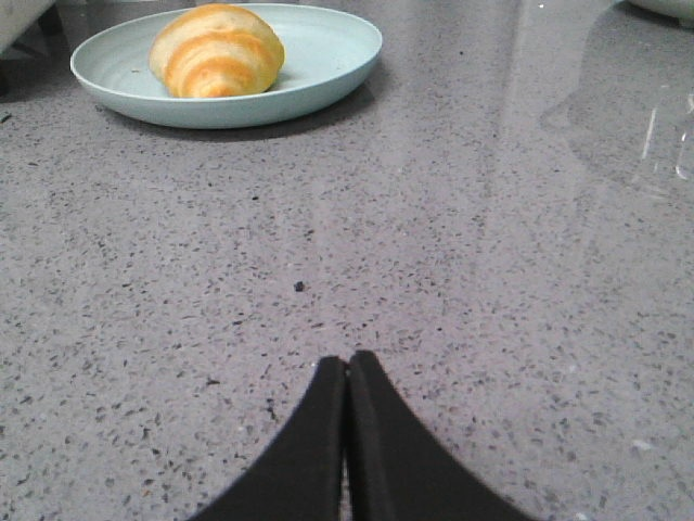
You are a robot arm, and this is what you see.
<question>Let me know the depth of the spot at (100, 206). Tell me briefly.</question>
<answer>I'd estimate 25 cm.</answer>
<question>At which pixel can you see the pale blue-green plate, and how far away, in centimeters?</question>
<answer>(326, 55), 40 cm</answer>
<question>In terms of distance from the camera, does the spot at (656, 325) exceed the spot at (162, 115)?</question>
<answer>no</answer>
<question>Camera-to-bread range? Tell me briefly.</question>
<answer>It's about 31 cm away.</answer>
